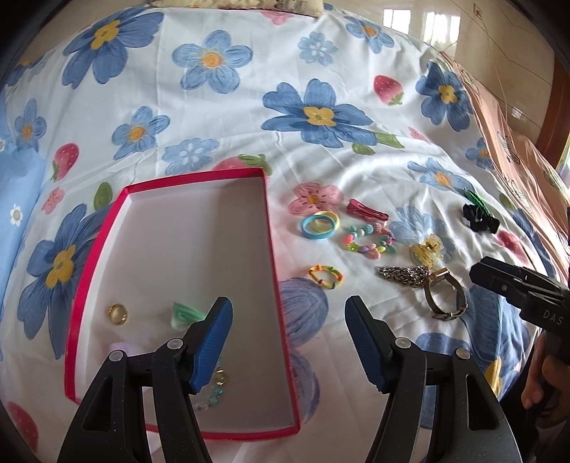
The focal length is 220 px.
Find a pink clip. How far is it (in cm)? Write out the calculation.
Location: (357, 209)
Endpoints: (347, 204), (385, 222)
Size in the image = √((385 − 347)² + (222 − 204)²) = 42 px
Real size ≈ 5.6 cm
Depth = focal length × real size / size in the image = 220 × 5.6 / 42 = 29.3 cm
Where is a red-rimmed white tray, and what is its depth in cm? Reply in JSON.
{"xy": [191, 238], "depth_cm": 23.1}
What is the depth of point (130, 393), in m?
0.046
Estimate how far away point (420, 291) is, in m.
0.205
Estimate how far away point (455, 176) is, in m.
0.375
